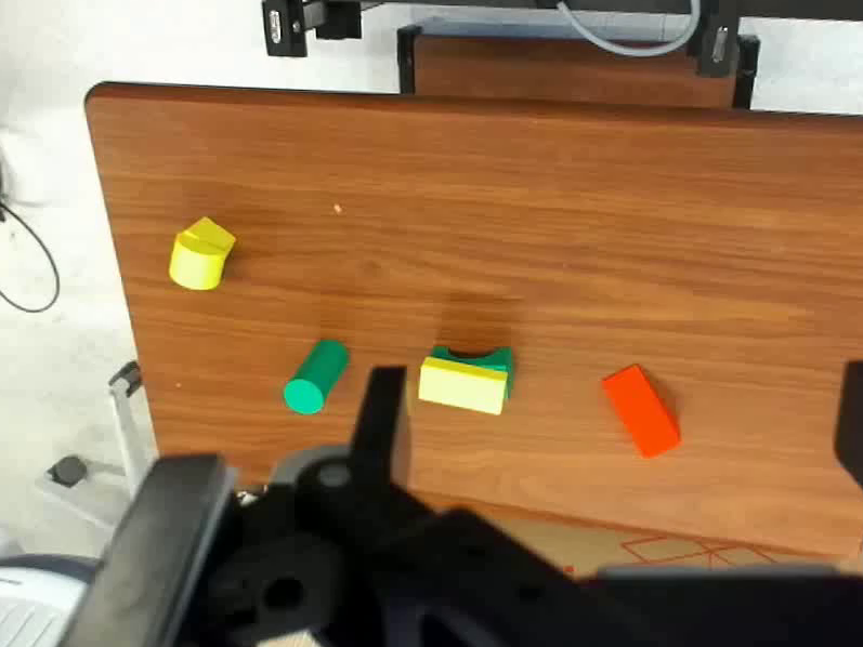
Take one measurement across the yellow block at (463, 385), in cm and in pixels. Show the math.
Real size ~ 6.3 cm
Opposite edges: (419, 376), (505, 394)
Size in the image = sqrt((505 - 419)**2 + (394 - 376)**2) = 88 px
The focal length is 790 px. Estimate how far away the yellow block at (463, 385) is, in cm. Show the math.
Depth = focal length * real size / size in the image = 790 * 6.3 / 88 = 56.6 cm
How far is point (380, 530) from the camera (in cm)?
9.9
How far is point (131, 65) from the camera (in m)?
1.341
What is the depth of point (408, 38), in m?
1.107
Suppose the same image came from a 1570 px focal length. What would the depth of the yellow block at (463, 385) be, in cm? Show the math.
Depth = focal length * real size / size in the image = 1570 * 6.3 / 88 = 112.4 cm
